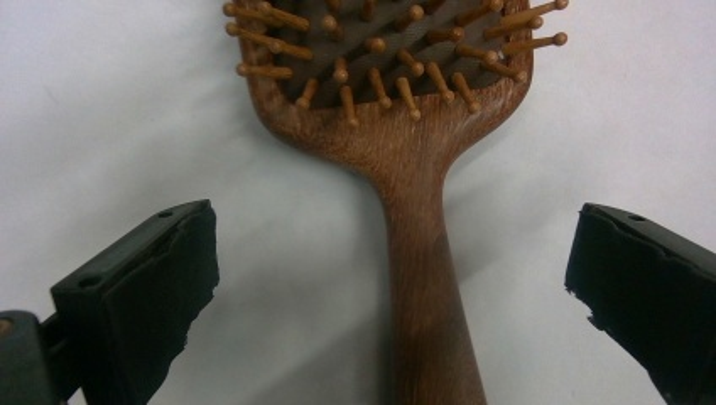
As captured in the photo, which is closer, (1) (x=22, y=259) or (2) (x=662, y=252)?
(2) (x=662, y=252)

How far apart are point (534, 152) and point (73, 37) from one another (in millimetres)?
151

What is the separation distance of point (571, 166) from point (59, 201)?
0.166m

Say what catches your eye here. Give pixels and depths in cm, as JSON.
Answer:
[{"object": "handle", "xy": [426, 279], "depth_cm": 8.9}]

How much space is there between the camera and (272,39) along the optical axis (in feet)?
0.265

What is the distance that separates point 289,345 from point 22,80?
116 mm

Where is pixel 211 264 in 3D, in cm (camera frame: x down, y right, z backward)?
(1.4, -3.4, -8.5)

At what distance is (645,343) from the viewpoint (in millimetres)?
70

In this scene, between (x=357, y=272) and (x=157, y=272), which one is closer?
(x=157, y=272)

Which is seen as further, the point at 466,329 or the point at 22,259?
the point at 22,259

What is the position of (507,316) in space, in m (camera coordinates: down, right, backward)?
(0.038, 0.050, -0.123)

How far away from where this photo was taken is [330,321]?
0.120 m

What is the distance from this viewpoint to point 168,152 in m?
0.115

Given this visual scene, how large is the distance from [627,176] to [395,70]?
9.4cm

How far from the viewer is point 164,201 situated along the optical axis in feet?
0.378

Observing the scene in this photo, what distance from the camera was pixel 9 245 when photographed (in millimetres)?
112

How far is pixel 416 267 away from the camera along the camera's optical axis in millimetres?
91

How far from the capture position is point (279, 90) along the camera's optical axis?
88 millimetres
